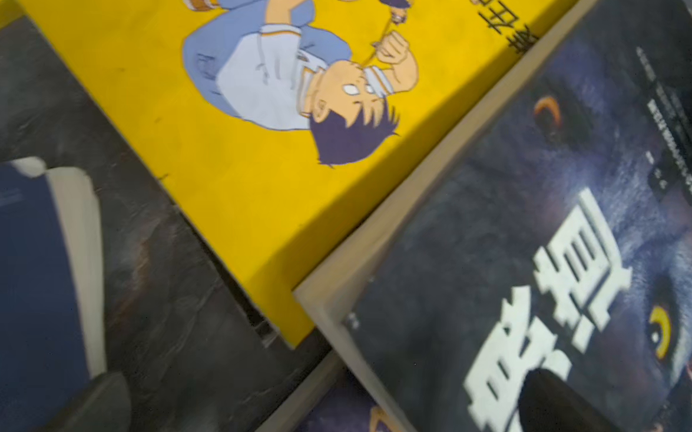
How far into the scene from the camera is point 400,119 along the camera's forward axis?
15.5 cm

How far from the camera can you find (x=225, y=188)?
13.2 centimetres

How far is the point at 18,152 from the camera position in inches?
6.68

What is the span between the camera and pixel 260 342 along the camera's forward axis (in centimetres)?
18.1

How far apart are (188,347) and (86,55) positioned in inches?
4.58

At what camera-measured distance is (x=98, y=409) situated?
8.6 centimetres

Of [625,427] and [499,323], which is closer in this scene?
[499,323]

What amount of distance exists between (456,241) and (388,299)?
31 mm

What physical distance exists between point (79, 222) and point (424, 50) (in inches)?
5.69

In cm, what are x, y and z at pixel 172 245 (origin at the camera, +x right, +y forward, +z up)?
(-8.0, 17.8, -1.2)

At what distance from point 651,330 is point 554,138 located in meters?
0.09

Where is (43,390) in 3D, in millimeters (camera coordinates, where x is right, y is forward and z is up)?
(-96, 124, -51)

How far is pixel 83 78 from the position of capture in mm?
117

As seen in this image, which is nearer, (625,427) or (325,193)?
(325,193)

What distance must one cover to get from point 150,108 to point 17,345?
0.268ft

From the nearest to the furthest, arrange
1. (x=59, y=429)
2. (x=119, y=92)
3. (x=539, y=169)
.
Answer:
1. (x=59, y=429)
2. (x=119, y=92)
3. (x=539, y=169)

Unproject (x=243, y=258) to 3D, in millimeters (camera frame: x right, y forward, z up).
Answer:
(-34, 132, -12)

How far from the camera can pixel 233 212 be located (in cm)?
13.2

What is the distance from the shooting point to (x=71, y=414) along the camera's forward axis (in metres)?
0.08

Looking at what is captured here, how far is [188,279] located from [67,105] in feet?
0.33

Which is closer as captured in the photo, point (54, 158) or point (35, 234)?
point (35, 234)

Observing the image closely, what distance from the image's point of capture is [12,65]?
174mm

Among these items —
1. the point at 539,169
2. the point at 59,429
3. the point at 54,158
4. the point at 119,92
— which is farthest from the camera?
the point at 54,158
